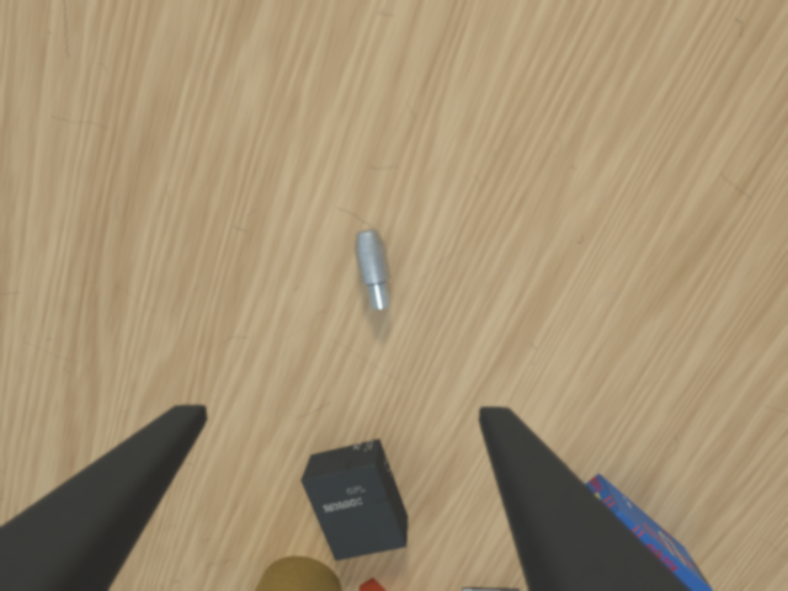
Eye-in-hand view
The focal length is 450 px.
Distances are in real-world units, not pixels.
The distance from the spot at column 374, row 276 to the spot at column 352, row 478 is 101mm.
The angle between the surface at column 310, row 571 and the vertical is 7°.
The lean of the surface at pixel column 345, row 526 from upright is 90°.
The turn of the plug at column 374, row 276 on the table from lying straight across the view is 80°.
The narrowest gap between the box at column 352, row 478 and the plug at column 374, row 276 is 74mm.
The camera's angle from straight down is 17°.
